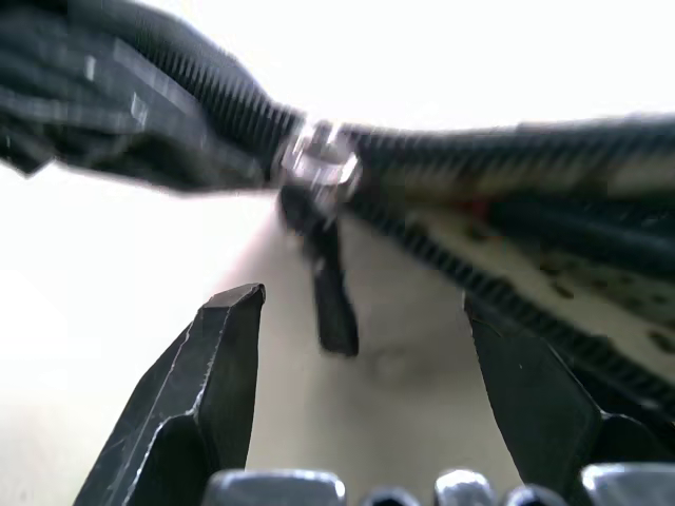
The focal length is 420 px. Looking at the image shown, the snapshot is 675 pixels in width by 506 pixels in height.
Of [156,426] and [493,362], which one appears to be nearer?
[156,426]

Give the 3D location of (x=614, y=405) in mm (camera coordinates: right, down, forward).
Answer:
(40, 22, 58)

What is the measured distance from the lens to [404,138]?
0.208 feet

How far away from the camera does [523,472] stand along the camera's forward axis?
0.244 feet

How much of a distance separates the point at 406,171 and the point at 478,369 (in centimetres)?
5.4

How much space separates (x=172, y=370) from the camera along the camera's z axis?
0.064m

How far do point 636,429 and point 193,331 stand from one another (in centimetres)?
6.7

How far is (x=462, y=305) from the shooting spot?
0.331 feet

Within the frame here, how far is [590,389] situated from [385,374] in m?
0.047

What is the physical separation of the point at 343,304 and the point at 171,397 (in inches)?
1.61

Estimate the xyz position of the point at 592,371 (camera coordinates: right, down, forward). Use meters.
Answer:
(0.038, 0.017, 0.060)

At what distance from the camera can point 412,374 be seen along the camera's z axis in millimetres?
98

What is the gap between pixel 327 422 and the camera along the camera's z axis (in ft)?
0.314

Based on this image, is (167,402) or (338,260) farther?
(338,260)

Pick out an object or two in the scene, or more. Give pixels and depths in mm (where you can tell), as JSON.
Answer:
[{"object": "metal slider", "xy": [317, 158]}, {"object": "zipper pull strap", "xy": [329, 286], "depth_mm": 87}]

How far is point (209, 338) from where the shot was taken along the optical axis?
6.9 centimetres

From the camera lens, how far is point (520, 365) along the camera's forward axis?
0.244 feet
